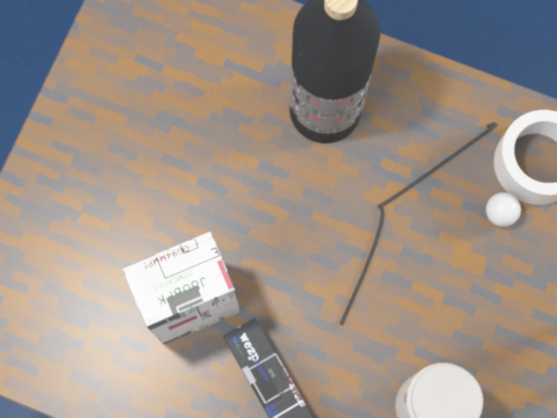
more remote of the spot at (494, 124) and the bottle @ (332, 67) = the spot at (494, 124)
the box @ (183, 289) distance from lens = 103.7 centimetres
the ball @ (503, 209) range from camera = 118.9 centimetres
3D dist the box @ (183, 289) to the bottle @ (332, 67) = 26.7 centimetres
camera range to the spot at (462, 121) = 125.5 centimetres
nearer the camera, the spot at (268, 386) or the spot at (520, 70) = the spot at (268, 386)
